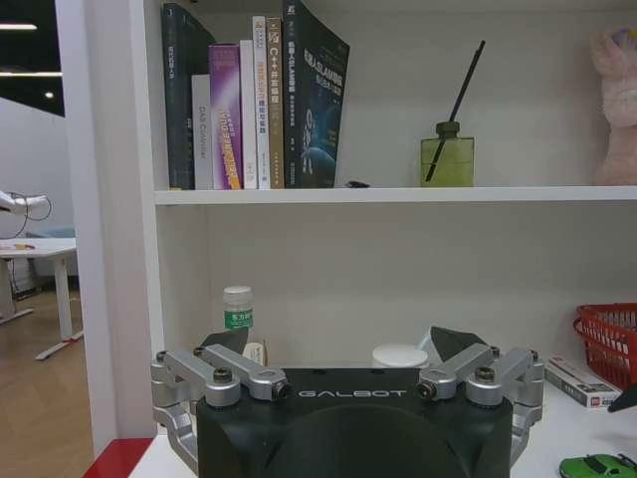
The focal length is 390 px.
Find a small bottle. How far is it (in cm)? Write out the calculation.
Location: (237, 296)
Edges: (224, 307), (252, 307)
Apparent size = 252 - 224 = 28 px
Real size ~ 3.9 cm
Depth = focal length * real size / apparent size = 390 * 3.9 / 28 = 54.3 cm
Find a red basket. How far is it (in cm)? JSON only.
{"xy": [607, 328], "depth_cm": 67.4}
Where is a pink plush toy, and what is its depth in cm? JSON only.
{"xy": [613, 50], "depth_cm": 64.7}
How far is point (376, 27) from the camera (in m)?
0.713
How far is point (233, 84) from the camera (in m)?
0.554
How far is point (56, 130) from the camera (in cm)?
482.6
